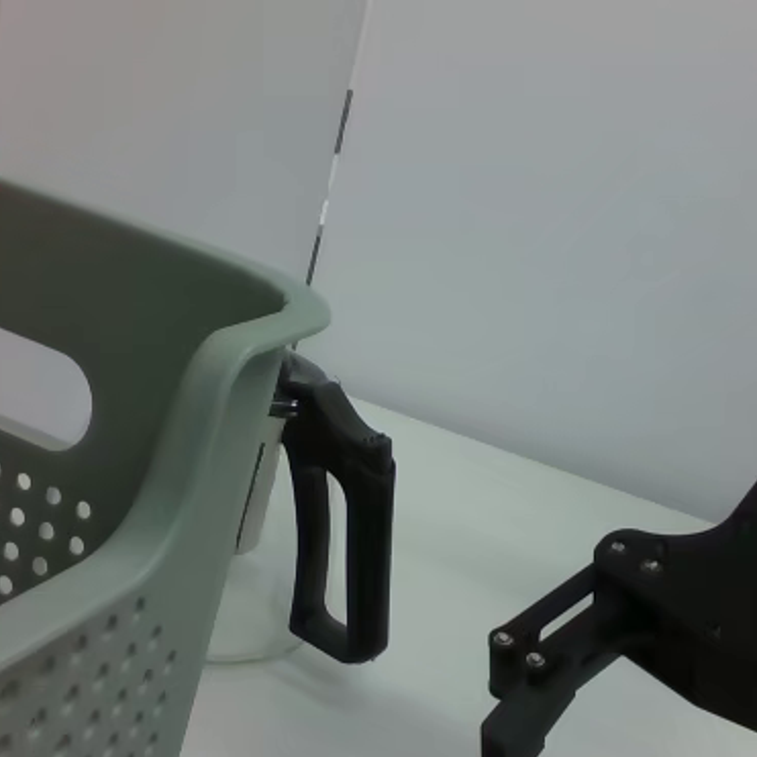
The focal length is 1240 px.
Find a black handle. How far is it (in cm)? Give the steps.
Position in the image: (327, 439)
Opposite edges: (338, 384), (338, 660)
Apparent size = 660 - 384 = 276 px
Physical size ~ 10.8 cm
Depth = focal length * physical size / apparent size = 1240 * 10.8 / 276 = 48.5 cm
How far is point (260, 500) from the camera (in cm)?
50.3
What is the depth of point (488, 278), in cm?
85.4
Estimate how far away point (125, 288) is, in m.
0.29
